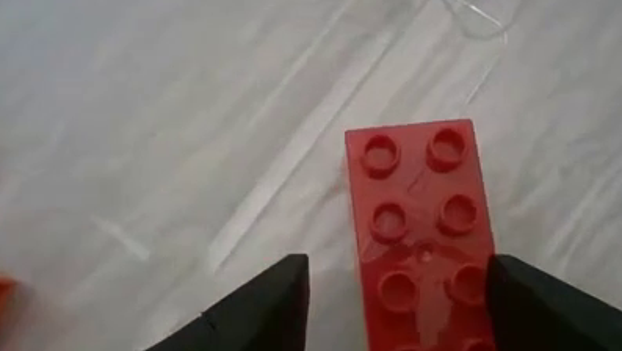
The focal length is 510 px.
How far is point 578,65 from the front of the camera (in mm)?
147

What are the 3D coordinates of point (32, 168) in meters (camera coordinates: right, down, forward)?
(-0.080, -0.002, 0.148)

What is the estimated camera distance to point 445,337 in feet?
0.35

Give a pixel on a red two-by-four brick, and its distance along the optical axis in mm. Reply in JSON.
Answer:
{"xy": [426, 259], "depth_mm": 112}

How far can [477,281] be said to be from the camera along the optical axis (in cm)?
11.0

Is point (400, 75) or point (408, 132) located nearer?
point (408, 132)

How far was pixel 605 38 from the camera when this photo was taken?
0.15 meters

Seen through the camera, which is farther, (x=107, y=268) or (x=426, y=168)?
(x=107, y=268)

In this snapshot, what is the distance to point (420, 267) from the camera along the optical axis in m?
0.11

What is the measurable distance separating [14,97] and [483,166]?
13.8 cm

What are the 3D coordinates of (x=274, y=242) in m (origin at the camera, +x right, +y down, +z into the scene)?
(-0.010, 0.018, 0.139)

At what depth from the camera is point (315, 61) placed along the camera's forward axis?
5.99 inches

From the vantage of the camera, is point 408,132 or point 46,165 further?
point 46,165

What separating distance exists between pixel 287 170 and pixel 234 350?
0.268ft

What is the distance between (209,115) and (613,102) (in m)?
0.12

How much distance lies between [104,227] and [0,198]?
0.03 metres

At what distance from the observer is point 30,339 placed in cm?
13.6

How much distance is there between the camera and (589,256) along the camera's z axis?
0.435 feet
